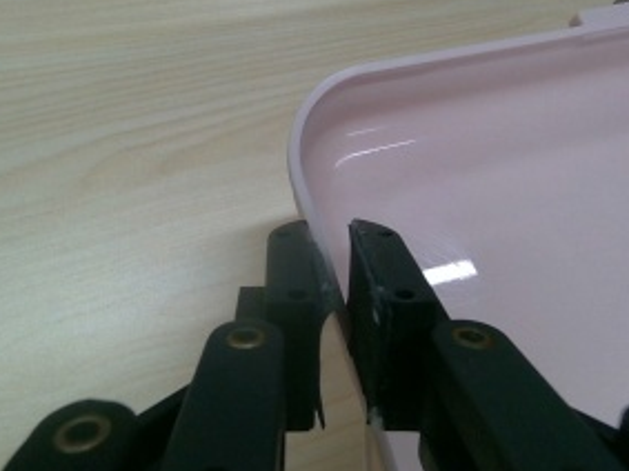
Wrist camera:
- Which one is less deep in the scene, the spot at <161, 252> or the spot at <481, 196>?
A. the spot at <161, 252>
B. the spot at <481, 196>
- B
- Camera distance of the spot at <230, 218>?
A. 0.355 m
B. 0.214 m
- B
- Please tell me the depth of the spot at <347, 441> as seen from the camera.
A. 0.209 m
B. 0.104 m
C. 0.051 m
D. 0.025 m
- A
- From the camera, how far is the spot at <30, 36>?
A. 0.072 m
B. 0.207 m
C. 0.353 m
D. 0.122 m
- B
